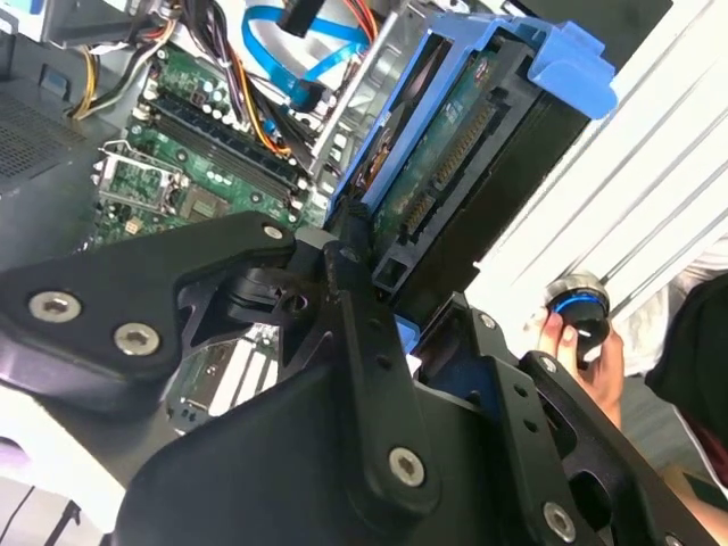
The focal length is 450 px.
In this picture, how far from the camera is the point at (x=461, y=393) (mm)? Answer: 104
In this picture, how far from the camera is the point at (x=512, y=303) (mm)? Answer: 495
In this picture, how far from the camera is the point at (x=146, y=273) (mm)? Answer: 79
